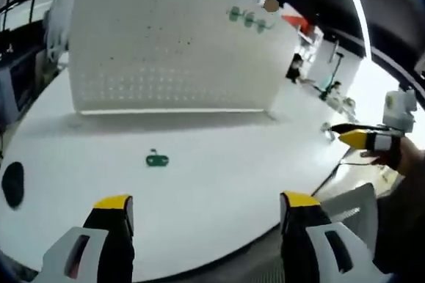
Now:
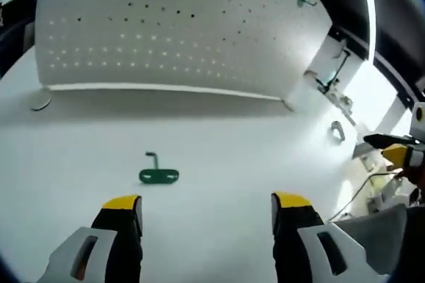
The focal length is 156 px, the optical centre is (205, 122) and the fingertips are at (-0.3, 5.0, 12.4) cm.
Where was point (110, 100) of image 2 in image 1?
[127, 120]
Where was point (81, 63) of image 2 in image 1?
[105, 97]
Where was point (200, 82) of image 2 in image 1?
[193, 105]
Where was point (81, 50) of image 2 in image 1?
[105, 88]
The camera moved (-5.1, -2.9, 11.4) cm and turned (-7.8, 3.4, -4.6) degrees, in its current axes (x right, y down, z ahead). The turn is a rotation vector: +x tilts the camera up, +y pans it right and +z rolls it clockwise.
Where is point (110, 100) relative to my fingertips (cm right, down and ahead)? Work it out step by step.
In image 1: (127, 120)
Lens distortion: too large to triangulate
Depth ≈ 22.3 cm
Right of the camera ≈ -15.7 cm
Down from the camera ≈ -3.8 cm
From the fingertips = (right, down, depth) - fingertips = (-15.7, -3.8, 22.3) - (-0.3, 5.0, 12.4) = (-15.4, -8.8, 9.9) cm
Between the fingers? no
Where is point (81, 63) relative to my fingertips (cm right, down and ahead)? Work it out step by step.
In image 1: (105, 97)
Lens distortion: too large to triangulate
Depth ≈ 18.2 cm
Right of the camera ≈ -20.3 cm
Down from the camera ≈ -9.8 cm
From the fingertips = (right, down, depth) - fingertips = (-20.3, -9.8, 18.2) - (-0.3, 5.0, 12.4) = (-20.0, -14.8, 5.8) cm
Between the fingers? no
